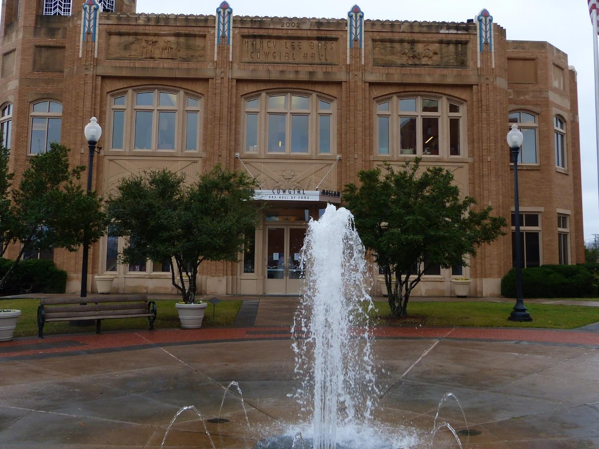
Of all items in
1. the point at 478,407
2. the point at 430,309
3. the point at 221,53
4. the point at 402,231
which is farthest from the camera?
the point at 221,53

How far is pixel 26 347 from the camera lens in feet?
42.0

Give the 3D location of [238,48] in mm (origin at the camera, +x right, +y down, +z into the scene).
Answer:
(-2514, -7322, 25623)

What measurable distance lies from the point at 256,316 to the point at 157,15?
46.0 feet

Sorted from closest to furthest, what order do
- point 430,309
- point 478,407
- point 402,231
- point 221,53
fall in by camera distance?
point 478,407
point 402,231
point 430,309
point 221,53

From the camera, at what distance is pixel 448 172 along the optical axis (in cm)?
1708

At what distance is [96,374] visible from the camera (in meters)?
9.93

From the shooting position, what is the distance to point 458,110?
26429 millimetres

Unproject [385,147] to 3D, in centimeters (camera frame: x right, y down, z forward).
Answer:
(362, -326, 2624)

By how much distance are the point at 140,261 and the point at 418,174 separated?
12923 mm

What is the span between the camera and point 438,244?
52.9 ft

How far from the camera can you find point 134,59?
25442 mm

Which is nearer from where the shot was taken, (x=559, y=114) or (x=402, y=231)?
(x=402, y=231)

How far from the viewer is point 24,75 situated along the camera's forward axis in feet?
90.0

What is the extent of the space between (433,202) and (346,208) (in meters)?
2.70

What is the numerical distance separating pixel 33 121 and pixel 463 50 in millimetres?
19054

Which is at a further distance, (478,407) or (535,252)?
(535,252)

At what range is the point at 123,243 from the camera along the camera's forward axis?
25.3 metres

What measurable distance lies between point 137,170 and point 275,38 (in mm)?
7854

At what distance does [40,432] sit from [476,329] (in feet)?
37.3

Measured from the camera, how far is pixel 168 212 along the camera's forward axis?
15.4 m

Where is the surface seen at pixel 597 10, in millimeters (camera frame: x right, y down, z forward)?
(9880, -7104, 20254)

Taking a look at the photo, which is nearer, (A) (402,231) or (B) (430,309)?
(A) (402,231)
